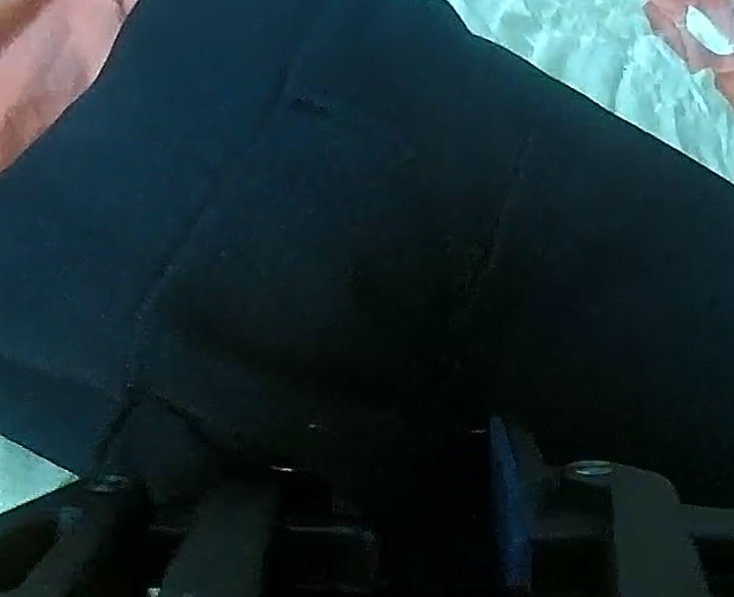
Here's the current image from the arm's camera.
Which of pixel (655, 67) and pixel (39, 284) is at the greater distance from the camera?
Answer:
Pixel (655, 67).
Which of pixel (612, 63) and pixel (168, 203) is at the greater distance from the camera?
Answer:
Pixel (612, 63).
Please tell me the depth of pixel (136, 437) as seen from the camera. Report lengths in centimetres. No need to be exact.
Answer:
Roughly 14 cm.
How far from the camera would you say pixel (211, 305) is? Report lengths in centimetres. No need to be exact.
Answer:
Roughly 15 cm.
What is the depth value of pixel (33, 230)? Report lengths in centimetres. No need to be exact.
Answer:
Roughly 14 cm.
